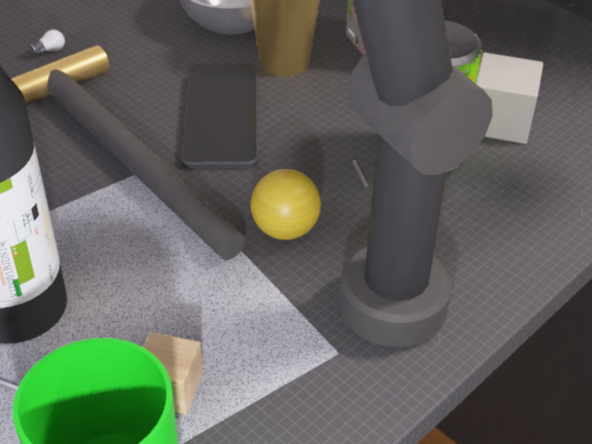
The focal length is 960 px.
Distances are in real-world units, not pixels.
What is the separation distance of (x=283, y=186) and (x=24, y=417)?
0.928 feet

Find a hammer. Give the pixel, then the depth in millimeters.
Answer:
(128, 145), 836 millimeters

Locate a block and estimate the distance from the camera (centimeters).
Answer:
(510,94), 85.5 centimeters

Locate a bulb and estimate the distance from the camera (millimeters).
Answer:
(48, 43), 969 millimeters

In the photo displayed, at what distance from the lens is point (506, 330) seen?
0.724 metres

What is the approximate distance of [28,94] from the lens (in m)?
0.904

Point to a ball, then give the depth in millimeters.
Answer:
[285, 203], 751 millimeters

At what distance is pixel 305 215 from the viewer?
758mm

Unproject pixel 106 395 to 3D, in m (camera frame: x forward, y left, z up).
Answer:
(0.617, 0.121, -0.111)

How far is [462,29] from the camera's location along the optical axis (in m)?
0.801

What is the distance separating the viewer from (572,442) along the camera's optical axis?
4.672ft

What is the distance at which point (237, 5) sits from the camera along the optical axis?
1.047 metres

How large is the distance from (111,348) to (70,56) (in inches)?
17.03

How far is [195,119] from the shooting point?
89.2cm

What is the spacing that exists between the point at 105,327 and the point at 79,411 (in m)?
0.109

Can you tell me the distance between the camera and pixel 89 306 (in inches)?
28.88

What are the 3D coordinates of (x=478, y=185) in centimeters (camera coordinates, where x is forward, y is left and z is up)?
(84.4, -15.9, 3.2)

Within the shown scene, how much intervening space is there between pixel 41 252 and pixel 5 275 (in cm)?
2.9
